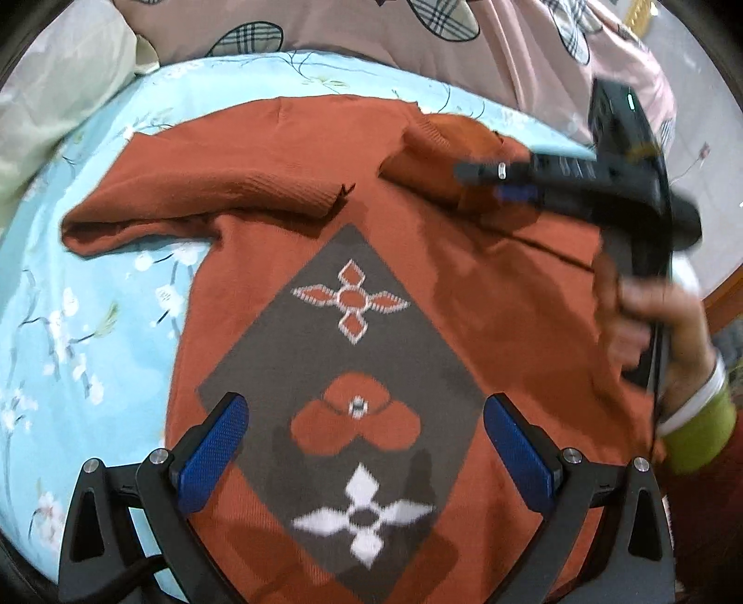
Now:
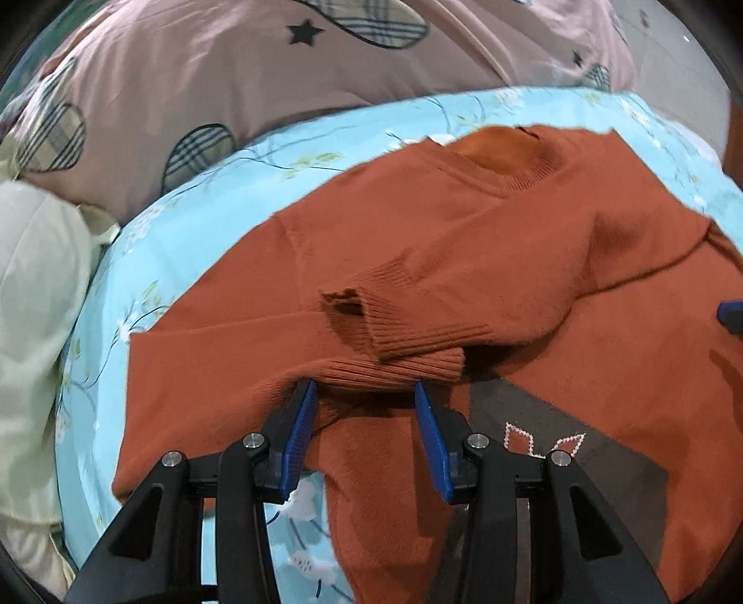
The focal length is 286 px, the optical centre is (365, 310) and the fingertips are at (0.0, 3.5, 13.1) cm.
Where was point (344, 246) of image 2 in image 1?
[310, 131]
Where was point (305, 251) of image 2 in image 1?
[285, 124]
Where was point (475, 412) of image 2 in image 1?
[332, 244]
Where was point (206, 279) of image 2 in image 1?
[210, 117]
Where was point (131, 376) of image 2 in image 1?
[121, 157]
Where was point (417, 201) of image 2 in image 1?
[377, 130]
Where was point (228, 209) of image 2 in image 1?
[249, 83]
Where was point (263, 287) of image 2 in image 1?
[245, 132]
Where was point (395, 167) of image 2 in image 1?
[378, 107]
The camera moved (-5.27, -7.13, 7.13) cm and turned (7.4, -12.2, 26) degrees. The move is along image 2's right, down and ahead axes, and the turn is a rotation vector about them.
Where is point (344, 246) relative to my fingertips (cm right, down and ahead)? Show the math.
Same point in image 1: (310, 131)
Lens distortion: too large to triangulate
Depth: about 21.2 cm
Right of the camera = (x - centre x) * depth / focal length = (344 - 365) * 21.2 / 286 = -1.6 cm
Down from the camera = (y - centre y) * depth / focal length = (246 - 310) * 21.2 / 286 = -4.7 cm
Offset = (right, down, depth) - fingertips = (-1.6, -4.7, 21.2) - (0.0, 3.5, 13.1) = (-1.6, -8.2, 8.1) cm
Would the fingertips close on that exact spot? no
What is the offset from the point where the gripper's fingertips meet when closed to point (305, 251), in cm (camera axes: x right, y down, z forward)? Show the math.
Same point in image 1: (285, 124)
Lens distortion: too large to triangulate
Depth: about 21.5 cm
Right of the camera: about -4.6 cm
Down from the camera: about -4.6 cm
Offset = (right, down, depth) - fingertips = (-4.6, -4.6, 21.5) - (0.0, 3.5, 13.1) = (-4.6, -8.1, 8.4) cm
Would the fingertips close on that exact spot? no
